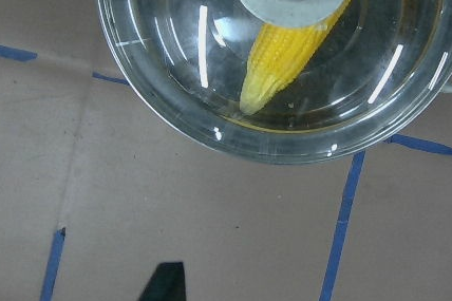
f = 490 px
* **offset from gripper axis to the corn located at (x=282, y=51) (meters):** 0.021 to the left, then 0.066 up
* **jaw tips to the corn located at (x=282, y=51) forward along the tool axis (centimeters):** 18.7
